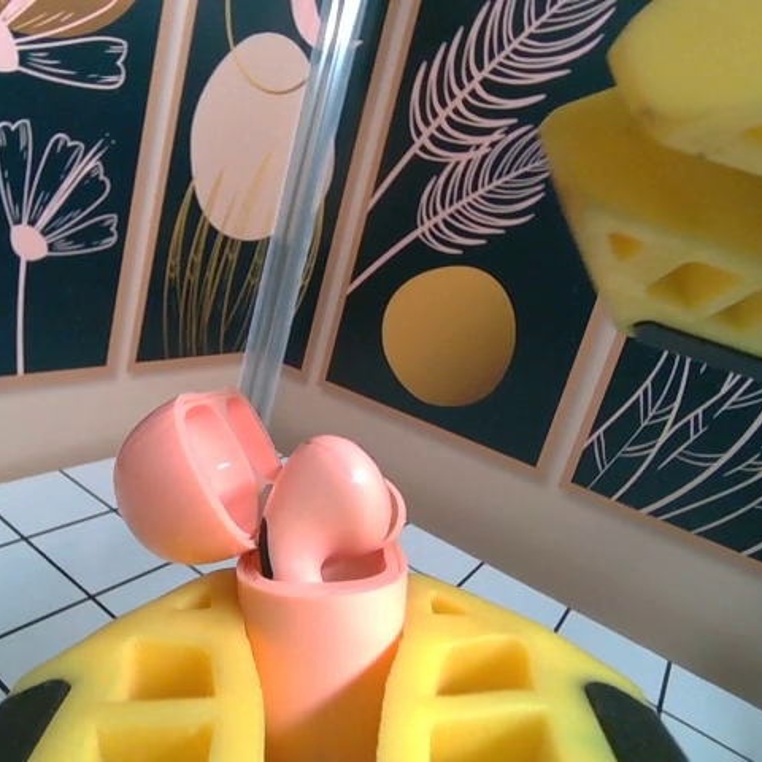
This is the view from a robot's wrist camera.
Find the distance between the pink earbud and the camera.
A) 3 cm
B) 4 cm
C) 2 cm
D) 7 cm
D)
